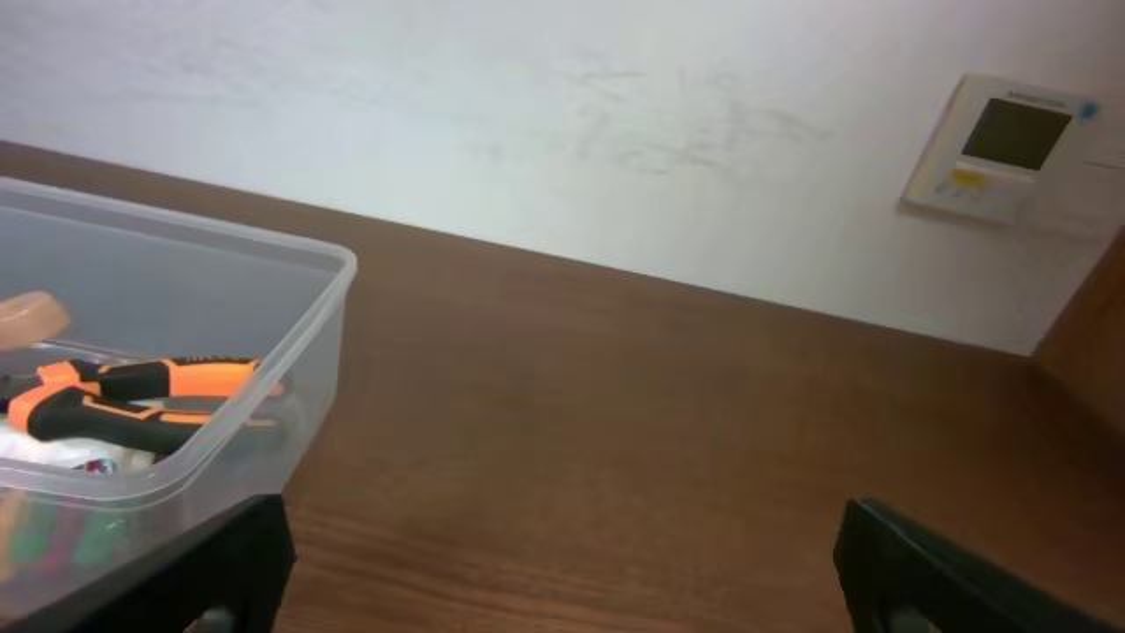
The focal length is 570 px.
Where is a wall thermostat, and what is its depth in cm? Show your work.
Location: (1009, 150)
Edges: (986, 218), (1016, 84)
Size in pixels = sqrt((1016 - 986)^2 + (218 - 84)^2) = 137 px
Real size ≈ 12.5 cm
Distance = focal length * real size / size in pixels = 570 * 12.5 / 137 = 52.0 cm
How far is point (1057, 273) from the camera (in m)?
0.60
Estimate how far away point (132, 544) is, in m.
0.17
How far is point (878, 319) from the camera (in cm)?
64.4
